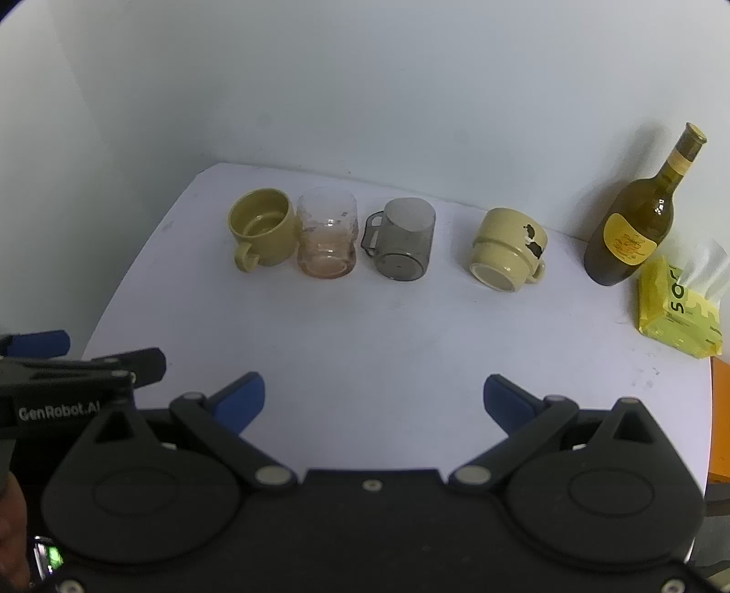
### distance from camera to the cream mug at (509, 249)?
That's 36.2 cm.

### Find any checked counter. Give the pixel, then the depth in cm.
I can't see the checked counter here.

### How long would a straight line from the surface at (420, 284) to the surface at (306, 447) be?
approx 24.8 cm

